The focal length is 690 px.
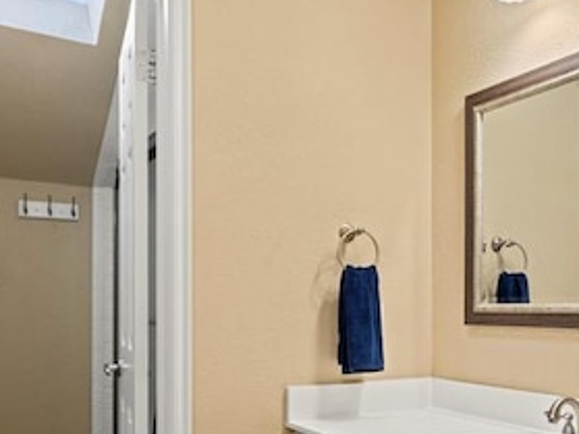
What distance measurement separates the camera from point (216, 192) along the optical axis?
79.1 inches

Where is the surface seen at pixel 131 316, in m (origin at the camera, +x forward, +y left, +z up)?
(2.13, 0.47, -0.31)

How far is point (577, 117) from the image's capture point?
1846 millimetres

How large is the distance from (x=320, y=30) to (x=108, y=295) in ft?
6.01

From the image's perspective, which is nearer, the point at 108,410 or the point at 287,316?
the point at 287,316

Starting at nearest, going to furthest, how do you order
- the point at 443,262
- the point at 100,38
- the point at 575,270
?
the point at 575,270, the point at 443,262, the point at 100,38

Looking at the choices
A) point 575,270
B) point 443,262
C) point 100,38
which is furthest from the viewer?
point 100,38

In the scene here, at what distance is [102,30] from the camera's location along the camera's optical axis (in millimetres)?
2853

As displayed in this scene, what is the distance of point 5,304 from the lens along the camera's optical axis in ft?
10.8

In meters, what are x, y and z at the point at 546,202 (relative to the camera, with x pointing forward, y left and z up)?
(1.94, -0.75, 0.04)

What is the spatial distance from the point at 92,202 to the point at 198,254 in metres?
1.69

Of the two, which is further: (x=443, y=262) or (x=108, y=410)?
(x=108, y=410)

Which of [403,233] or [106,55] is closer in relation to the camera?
[403,233]

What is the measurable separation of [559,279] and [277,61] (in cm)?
105

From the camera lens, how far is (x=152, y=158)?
222 centimetres

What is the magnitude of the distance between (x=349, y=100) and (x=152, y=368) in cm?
103

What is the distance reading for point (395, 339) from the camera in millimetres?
2232

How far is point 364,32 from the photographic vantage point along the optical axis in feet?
7.58

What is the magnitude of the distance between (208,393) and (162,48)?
96 centimetres

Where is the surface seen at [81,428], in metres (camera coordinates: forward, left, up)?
(3.37, 0.99, -1.03)

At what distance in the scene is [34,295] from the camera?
334 centimetres

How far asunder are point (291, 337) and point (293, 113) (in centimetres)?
68

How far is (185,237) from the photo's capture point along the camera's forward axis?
1.94 metres
